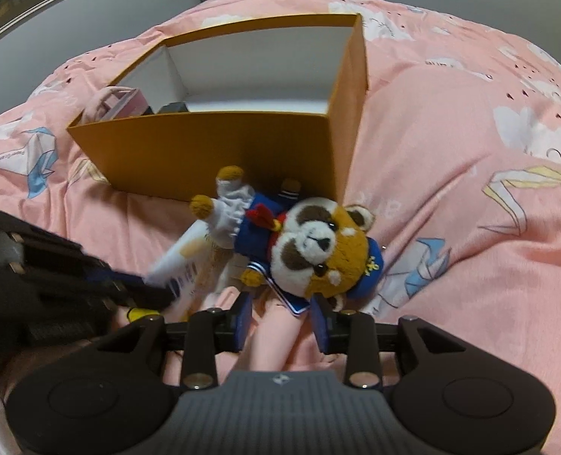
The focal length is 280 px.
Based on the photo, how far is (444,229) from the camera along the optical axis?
171mm

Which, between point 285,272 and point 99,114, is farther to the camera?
point 99,114

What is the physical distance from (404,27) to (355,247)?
0.765m

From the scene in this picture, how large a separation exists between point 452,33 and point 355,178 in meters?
0.850

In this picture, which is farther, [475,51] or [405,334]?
[475,51]

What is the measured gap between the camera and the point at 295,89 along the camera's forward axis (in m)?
0.364

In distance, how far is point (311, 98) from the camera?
1.136ft

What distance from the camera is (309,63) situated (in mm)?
325

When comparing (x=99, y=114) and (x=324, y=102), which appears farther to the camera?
(x=324, y=102)

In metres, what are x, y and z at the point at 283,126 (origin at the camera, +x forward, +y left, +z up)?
(0.162, -0.002, 0.061)

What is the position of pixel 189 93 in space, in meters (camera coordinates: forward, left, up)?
(0.426, 0.154, 0.227)

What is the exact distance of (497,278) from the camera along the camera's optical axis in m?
0.118

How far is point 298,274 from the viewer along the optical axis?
0.176 meters

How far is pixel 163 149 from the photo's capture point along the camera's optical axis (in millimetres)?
219

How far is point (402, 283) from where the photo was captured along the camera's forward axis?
17.1cm

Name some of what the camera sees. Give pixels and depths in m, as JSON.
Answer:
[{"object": "open cardboard box", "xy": [211, 148], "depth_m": 0.201}, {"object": "pink bedsheet", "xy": [457, 190], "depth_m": 0.187}, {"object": "plush toy", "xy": [309, 250], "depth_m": 0.170}]

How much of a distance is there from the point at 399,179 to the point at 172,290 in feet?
0.679

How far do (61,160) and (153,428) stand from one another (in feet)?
1.347
